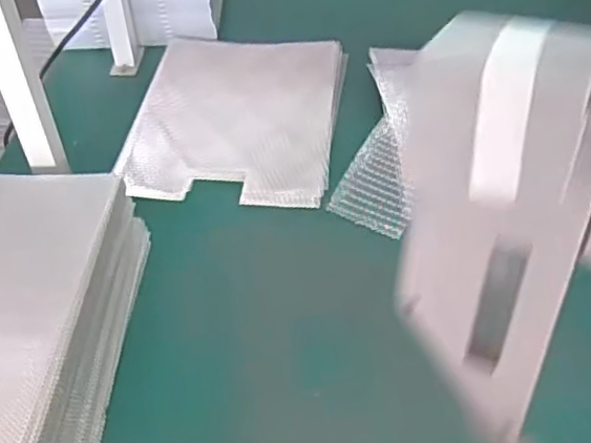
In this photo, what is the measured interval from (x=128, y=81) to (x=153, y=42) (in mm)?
85

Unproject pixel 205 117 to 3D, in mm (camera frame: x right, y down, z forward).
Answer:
(-119, -137, 878)

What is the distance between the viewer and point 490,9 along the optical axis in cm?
130.0

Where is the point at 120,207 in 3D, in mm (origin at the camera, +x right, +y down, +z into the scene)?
(-178, -14, 671)

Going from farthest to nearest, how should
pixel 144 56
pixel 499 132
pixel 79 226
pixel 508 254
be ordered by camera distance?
pixel 144 56 > pixel 79 226 > pixel 508 254 > pixel 499 132

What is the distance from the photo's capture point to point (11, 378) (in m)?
0.66

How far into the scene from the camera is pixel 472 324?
0.29m

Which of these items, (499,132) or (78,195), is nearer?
(499,132)

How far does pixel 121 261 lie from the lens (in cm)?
66.9

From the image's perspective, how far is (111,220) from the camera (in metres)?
0.65

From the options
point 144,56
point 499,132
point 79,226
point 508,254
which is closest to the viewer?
point 499,132

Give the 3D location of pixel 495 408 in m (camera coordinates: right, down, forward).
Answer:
(0.090, 0.084, 0.303)

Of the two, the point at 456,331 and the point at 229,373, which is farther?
the point at 229,373

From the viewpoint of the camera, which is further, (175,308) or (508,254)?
(175,308)

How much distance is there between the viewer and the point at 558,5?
1.25 metres

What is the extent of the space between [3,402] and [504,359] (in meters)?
0.54

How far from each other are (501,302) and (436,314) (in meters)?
0.03

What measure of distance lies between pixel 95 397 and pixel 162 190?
284 mm

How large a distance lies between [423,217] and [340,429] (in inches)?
21.11

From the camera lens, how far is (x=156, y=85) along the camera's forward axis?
0.95m

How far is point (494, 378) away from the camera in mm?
296

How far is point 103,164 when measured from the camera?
813mm

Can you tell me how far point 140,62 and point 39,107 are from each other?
35.0 centimetres
